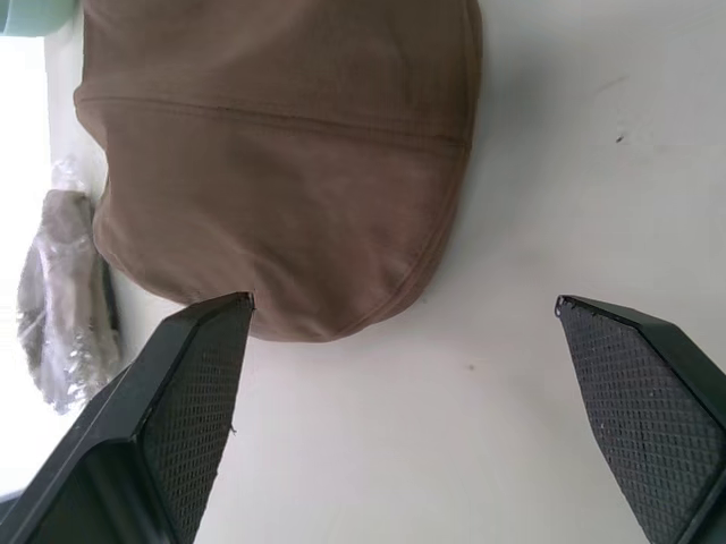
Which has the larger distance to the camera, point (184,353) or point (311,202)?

Point (311,202).

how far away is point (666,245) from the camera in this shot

It's 0.106 meters away.

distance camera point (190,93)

0.145 meters.

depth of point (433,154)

Maybe 0.134 meters.

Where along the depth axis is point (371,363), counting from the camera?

I'd say 0.166 meters.

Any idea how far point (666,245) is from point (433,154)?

0.065 meters or so.

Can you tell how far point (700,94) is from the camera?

Maybe 0.100 meters.

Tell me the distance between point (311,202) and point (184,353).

It's about 0.093 meters.

